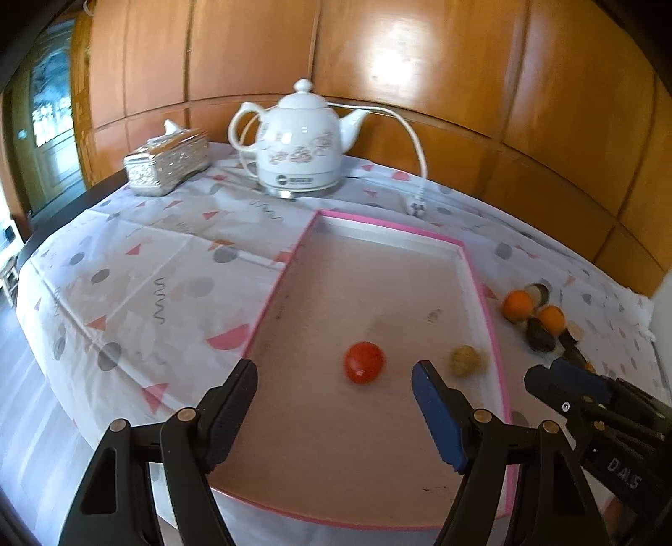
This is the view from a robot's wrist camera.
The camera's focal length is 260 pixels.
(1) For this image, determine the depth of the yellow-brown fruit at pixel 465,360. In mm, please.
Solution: It's about 181 millimetres away.
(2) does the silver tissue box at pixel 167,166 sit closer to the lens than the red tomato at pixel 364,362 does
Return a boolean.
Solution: false
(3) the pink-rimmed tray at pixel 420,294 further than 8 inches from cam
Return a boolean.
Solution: true
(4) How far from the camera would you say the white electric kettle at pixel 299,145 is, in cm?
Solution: It's about 33.2 centimetres away.
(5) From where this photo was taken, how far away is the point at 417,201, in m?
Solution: 0.378 metres.
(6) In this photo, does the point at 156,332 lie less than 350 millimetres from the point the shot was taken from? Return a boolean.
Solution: true
